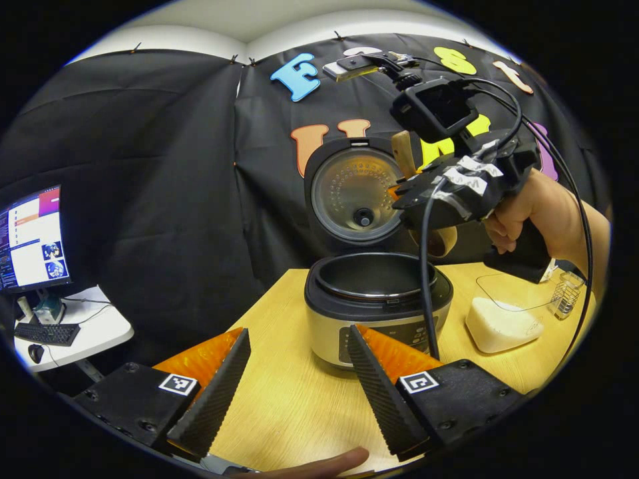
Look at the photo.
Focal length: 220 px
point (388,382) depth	7.2 centimetres
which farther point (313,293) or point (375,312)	point (313,293)
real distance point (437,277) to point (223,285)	77.9 centimetres
